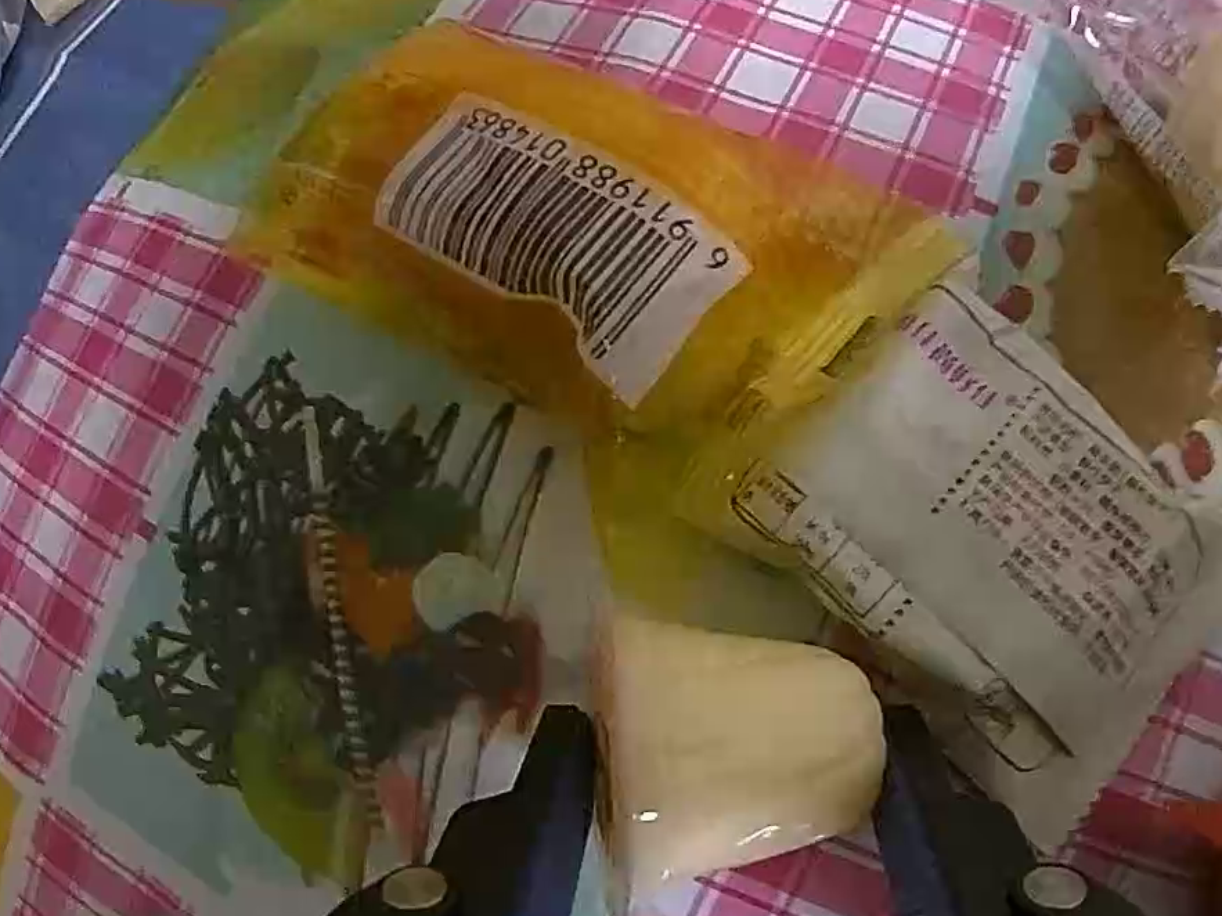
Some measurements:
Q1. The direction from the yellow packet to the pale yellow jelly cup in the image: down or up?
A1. down

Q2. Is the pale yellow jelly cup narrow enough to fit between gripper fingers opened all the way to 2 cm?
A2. No

